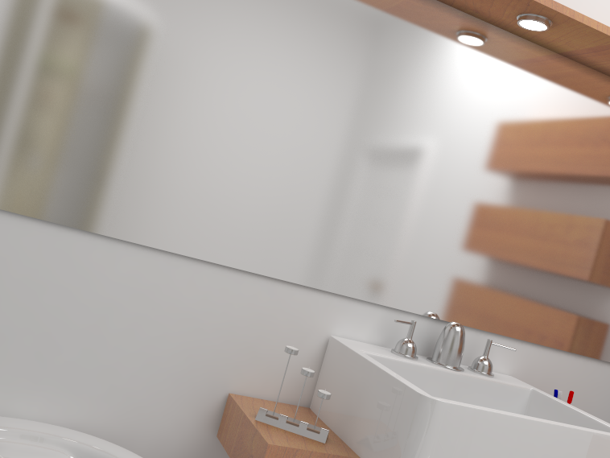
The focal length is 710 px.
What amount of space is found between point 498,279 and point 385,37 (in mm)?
817

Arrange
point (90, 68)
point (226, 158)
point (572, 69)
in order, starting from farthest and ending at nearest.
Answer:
point (572, 69)
point (226, 158)
point (90, 68)

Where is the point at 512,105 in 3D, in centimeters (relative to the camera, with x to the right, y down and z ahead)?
(63, -38, 216)

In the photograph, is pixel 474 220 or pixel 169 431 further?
pixel 474 220

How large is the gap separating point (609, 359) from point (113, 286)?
1642mm

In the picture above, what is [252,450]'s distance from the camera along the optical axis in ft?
5.56

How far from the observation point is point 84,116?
1.73 meters

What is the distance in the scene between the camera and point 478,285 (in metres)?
2.19

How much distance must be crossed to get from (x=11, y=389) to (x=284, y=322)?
2.35ft

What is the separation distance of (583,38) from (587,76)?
0.87 feet

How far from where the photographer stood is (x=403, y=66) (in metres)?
2.02

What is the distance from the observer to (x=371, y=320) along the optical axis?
2.08 meters

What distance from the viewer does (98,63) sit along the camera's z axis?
1732 mm

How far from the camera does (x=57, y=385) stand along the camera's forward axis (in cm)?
179

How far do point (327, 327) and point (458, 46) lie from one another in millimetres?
897

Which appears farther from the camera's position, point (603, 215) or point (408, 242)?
point (603, 215)

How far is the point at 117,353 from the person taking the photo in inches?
72.2

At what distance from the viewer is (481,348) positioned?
2228mm

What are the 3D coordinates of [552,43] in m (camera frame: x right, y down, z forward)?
(0.74, -0.55, 2.13)

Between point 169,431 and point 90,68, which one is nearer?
point 90,68

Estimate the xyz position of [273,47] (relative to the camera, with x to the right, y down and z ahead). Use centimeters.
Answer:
(-8, -48, 188)

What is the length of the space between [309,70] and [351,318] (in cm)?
71

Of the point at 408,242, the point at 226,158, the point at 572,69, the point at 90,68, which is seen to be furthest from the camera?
the point at 572,69
